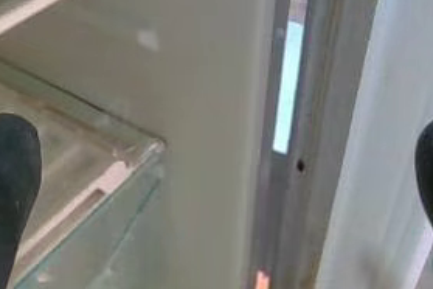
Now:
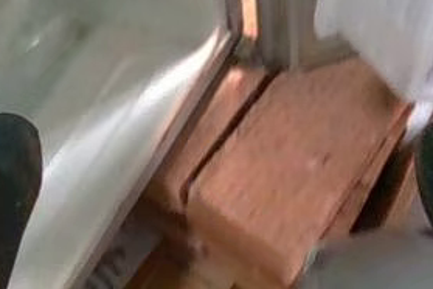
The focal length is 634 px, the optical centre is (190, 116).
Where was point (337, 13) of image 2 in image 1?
out of view
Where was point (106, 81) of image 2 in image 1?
out of view
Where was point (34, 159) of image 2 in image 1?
on the gripper
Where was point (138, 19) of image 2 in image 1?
out of view
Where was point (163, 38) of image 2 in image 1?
out of view
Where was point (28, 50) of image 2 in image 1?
out of view
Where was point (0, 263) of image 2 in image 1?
on the gripper
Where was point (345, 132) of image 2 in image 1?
out of view
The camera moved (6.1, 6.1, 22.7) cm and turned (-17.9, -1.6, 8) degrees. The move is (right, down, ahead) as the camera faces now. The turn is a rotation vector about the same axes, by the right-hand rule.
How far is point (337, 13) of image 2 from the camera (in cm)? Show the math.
Match in image 1: out of view, so can't triangulate
Depth ~ 38.8 cm
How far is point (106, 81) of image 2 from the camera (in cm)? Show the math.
Match in image 1: out of view, so can't triangulate
Depth ~ 45.0 cm
